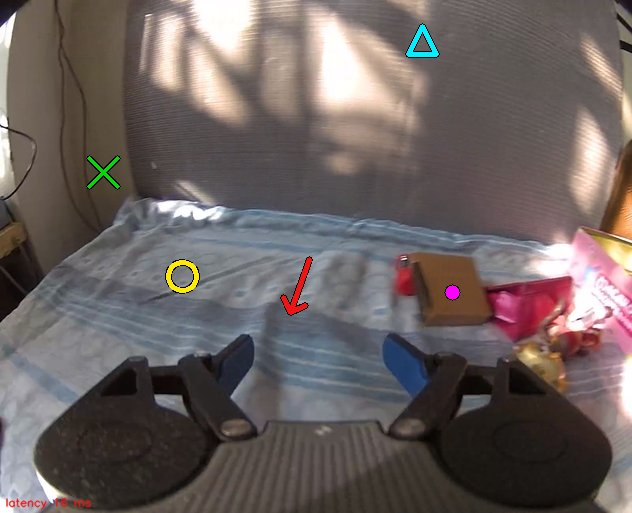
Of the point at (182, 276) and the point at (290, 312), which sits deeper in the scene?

the point at (182, 276)

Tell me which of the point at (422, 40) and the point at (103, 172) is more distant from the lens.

the point at (103, 172)

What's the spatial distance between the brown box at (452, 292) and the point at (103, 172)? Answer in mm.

548 mm

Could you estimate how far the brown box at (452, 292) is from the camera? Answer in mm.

241 mm

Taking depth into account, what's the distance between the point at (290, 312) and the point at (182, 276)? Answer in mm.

134 mm

